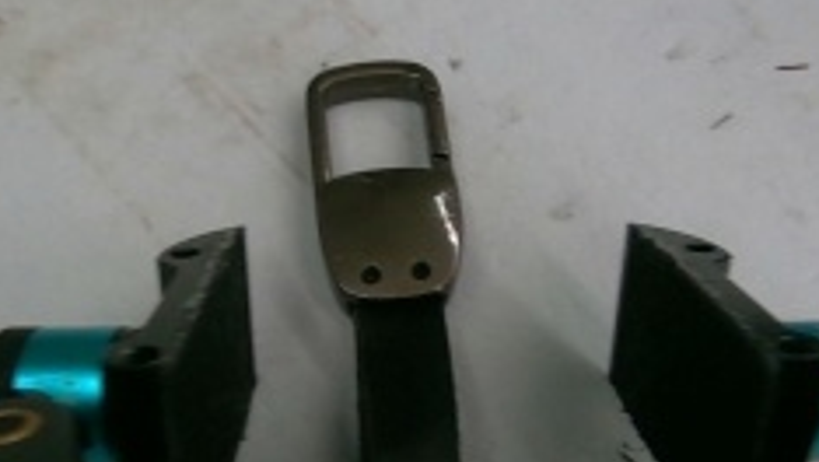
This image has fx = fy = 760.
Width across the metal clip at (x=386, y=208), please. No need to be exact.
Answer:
From the image, the width of the metal clip at (x=386, y=208) is estimated at 2 cm.
